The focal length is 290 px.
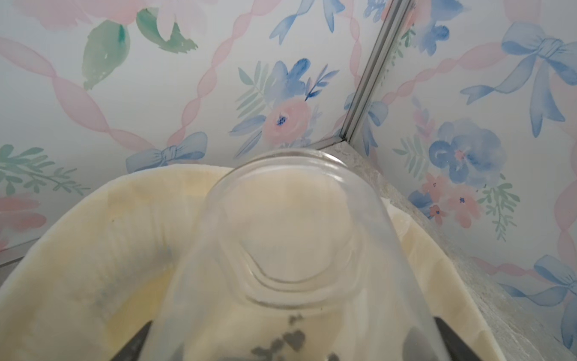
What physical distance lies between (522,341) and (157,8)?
0.76 meters

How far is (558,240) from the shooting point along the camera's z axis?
521 mm

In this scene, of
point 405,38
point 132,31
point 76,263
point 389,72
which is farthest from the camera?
point 389,72

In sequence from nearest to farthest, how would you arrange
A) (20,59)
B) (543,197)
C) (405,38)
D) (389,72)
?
(20,59)
(543,197)
(405,38)
(389,72)

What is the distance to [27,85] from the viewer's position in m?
0.33

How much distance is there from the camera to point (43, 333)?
0.14 meters

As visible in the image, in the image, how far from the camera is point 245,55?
0.48 m

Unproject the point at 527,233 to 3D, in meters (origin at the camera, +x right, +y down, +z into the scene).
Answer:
(0.470, 0.095, 0.557)

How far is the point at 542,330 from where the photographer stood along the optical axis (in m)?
0.53

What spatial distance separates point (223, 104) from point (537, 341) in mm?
686

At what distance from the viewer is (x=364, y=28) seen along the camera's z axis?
613 millimetres

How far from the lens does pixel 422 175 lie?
0.70 meters

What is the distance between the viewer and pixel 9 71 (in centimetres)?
31.7

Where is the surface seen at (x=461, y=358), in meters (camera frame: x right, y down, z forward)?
(0.046, 0.044, 0.077)

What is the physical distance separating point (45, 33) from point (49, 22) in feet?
0.04

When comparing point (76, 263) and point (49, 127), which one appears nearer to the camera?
point (76, 263)

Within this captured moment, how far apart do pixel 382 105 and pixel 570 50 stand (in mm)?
360

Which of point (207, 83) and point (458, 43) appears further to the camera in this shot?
point (458, 43)

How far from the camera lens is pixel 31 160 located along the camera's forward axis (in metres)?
0.39

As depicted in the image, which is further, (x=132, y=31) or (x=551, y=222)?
(x=551, y=222)

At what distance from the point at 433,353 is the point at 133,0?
1.396ft

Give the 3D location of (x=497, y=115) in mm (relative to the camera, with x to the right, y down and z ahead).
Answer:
(405, -117, 542)

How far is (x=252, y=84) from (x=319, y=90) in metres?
0.19
